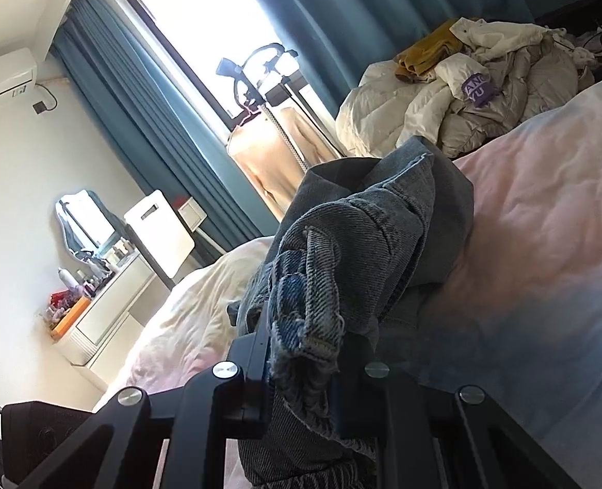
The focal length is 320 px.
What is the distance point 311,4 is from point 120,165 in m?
1.577

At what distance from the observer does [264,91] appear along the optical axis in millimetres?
1197

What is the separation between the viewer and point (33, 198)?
1.264m

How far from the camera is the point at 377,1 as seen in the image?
1017 millimetres

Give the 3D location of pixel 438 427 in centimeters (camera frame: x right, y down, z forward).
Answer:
(3.5, 4.8, 6.6)

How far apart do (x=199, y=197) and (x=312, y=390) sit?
6.298ft

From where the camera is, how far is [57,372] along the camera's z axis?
1.084 meters

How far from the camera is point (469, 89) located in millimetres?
709

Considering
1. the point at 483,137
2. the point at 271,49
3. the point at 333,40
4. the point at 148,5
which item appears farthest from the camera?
the point at 148,5

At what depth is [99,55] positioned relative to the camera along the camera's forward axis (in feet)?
4.676

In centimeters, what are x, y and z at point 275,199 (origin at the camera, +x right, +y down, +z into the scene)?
(-11.4, -20.1, 138.9)

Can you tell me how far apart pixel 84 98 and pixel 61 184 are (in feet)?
2.253

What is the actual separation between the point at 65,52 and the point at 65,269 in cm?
151.1

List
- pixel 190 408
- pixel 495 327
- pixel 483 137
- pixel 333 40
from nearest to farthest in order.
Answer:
pixel 190 408
pixel 495 327
pixel 483 137
pixel 333 40

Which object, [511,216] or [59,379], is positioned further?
[59,379]

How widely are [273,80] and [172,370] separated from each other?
113.2 centimetres

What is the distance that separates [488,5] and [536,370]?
1.429m

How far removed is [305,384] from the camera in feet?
0.295

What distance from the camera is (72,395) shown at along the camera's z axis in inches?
43.23

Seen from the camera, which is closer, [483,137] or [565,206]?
[565,206]

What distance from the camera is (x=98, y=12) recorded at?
124.7 centimetres

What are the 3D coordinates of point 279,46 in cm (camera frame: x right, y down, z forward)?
(-7.4, -70.8, 97.2)

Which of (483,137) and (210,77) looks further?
(210,77)
